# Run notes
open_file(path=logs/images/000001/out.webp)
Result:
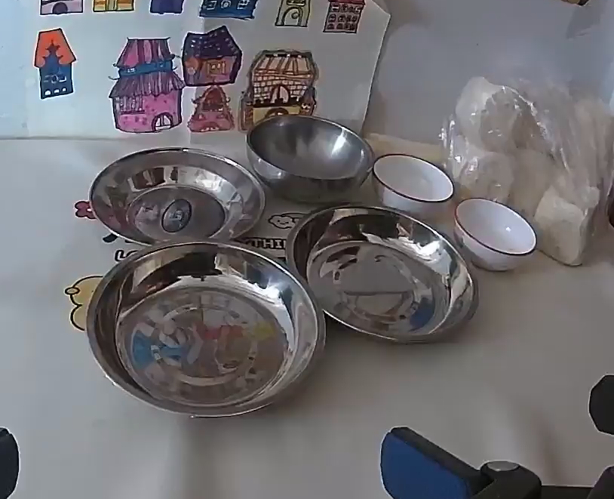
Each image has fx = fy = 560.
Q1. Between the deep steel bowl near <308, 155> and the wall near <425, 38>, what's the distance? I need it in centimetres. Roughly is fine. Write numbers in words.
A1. nineteen centimetres

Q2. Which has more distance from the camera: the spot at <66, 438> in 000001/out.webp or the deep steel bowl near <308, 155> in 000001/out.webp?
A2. the deep steel bowl near <308, 155> in 000001/out.webp

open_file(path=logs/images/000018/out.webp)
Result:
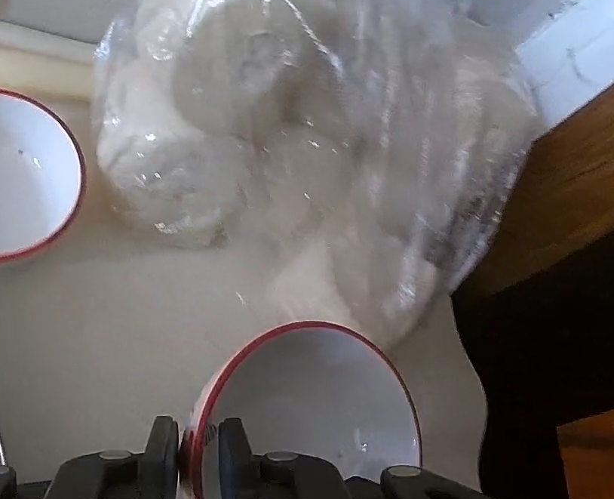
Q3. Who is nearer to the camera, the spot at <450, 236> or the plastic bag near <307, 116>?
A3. the plastic bag near <307, 116>

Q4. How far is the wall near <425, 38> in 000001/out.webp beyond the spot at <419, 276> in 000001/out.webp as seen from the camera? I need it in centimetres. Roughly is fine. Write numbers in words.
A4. ten centimetres

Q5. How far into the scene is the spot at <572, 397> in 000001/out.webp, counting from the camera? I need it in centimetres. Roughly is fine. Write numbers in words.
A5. forty-two centimetres

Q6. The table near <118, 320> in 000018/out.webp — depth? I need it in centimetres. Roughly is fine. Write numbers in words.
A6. twenty-five centimetres

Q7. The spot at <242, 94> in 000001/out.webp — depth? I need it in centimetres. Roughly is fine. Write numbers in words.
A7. fifty-nine centimetres

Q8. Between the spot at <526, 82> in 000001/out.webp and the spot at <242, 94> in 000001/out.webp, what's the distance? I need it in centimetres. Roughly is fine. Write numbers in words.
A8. thirty-one centimetres

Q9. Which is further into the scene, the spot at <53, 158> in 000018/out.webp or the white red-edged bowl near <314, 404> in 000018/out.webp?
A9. the spot at <53, 158> in 000018/out.webp

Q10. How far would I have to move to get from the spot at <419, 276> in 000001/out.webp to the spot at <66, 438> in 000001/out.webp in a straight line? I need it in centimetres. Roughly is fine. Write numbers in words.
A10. thirty-one centimetres

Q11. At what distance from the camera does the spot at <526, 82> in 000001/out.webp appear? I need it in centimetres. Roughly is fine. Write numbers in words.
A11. fifty-five centimetres

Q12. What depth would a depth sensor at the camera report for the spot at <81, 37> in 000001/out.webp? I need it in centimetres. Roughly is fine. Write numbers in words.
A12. fifty-one centimetres

